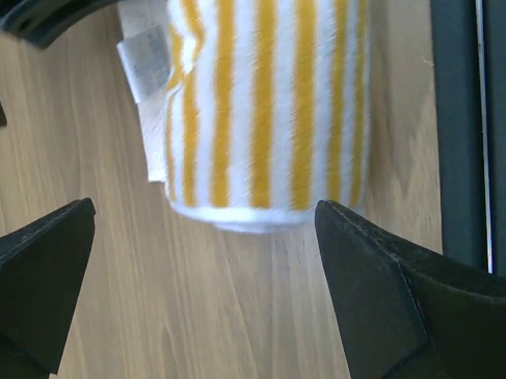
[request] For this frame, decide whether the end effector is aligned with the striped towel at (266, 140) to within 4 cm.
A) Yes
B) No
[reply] A
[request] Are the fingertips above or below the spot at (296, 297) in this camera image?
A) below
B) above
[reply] B
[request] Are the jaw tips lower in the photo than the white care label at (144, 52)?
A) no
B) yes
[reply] B
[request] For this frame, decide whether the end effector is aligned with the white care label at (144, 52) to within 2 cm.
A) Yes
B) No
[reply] B
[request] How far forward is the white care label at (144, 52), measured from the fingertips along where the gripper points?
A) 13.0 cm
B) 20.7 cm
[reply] A
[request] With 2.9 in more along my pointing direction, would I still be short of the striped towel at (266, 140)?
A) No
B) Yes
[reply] A
